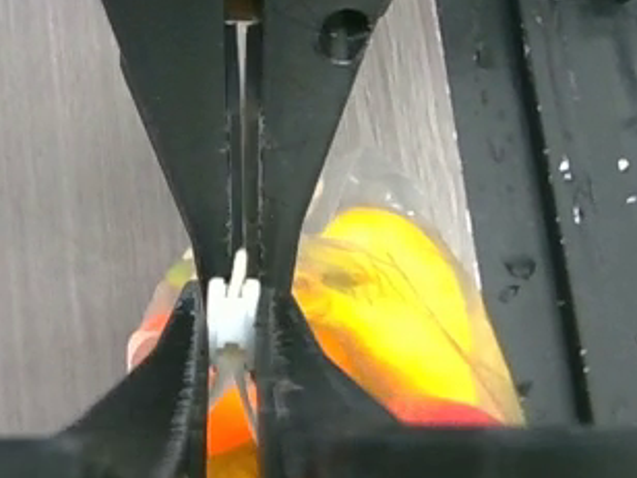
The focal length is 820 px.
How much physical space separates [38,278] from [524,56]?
27.1cm

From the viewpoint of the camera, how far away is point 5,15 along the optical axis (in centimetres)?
41.5

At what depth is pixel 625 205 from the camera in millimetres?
407

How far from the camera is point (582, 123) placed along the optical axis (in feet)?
1.354

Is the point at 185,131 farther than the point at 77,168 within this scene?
No

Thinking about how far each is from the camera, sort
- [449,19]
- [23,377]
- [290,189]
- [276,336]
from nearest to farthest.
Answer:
[276,336]
[290,189]
[23,377]
[449,19]

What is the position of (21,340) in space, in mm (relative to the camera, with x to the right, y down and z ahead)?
(-147, 50, 393)

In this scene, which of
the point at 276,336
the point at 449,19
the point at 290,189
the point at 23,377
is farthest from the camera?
the point at 449,19

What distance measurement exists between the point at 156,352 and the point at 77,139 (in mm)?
320

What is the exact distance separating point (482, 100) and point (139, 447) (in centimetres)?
38.0

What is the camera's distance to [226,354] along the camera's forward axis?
146mm

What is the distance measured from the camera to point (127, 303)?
0.397 m

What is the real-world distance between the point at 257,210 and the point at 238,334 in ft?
0.073

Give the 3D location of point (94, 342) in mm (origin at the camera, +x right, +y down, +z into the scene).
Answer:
(-110, 51, 394)

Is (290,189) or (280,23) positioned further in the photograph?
(290,189)

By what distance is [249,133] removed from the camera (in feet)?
0.452

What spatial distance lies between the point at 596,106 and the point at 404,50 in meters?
0.100

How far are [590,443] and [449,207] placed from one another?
0.376 m

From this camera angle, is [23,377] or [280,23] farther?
[23,377]

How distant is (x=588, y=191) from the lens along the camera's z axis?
40.9cm

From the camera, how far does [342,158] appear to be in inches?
16.10

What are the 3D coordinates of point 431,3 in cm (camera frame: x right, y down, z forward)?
(5.8, -12.2, 42.2)

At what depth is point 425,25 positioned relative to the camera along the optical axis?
1.376 ft
